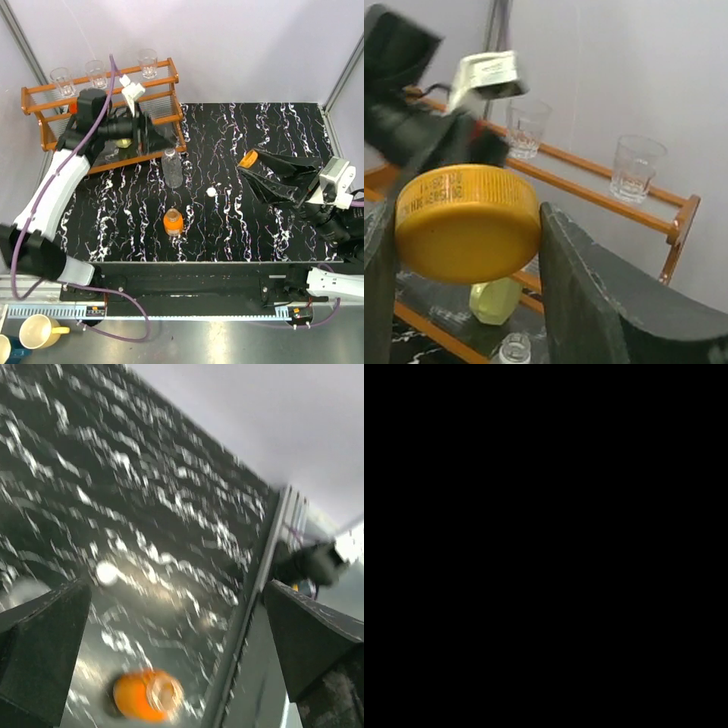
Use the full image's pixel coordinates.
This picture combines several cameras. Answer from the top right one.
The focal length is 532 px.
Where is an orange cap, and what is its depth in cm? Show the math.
Location: (467, 220)
Edges: (395, 224), (539, 224)
Apparent size = 539 − 395 = 144 px
Actual size ≈ 3.5 cm
Depth = focal length × actual size / apparent size = 532 × 3.5 / 144 = 12.9 cm
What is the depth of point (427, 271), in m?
0.137
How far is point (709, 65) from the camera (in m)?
0.754
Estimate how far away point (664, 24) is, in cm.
79.7
